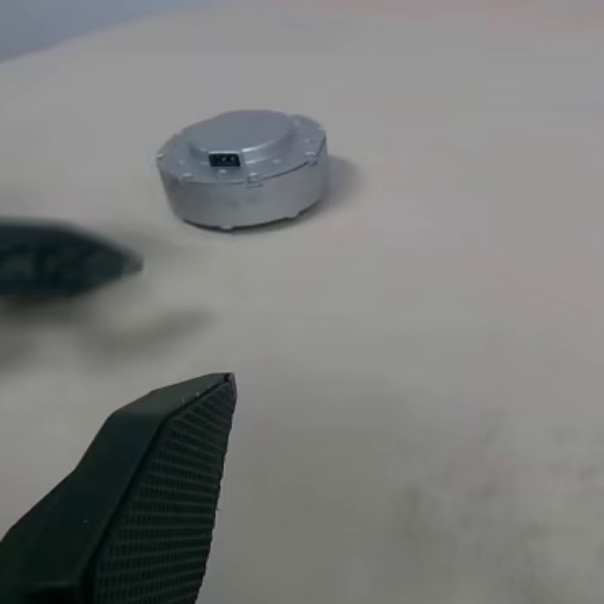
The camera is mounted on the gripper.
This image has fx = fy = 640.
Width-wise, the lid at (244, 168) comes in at 0.08 m.
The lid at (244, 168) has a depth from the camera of 0.31 m.
